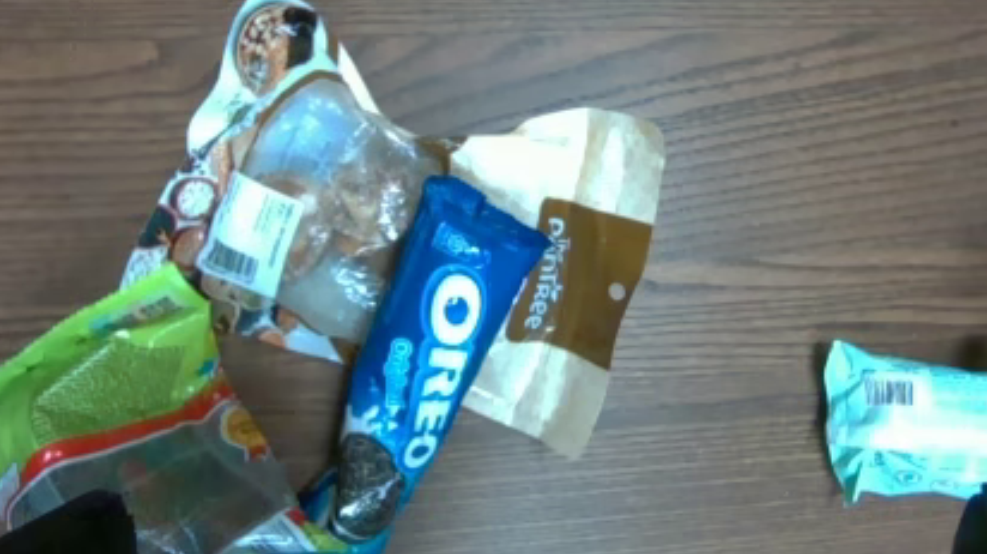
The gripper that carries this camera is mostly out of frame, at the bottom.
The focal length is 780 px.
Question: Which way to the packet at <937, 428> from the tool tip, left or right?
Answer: right

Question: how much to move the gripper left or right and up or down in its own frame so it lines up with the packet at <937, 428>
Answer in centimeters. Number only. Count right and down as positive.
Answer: (20.2, 17.1)

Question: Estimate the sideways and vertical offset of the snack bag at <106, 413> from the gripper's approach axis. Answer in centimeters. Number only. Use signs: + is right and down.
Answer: (-17.0, 11.8)

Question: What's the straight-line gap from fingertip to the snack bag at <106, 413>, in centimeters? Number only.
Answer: 27.4

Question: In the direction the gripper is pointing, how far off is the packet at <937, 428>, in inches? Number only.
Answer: 9.4

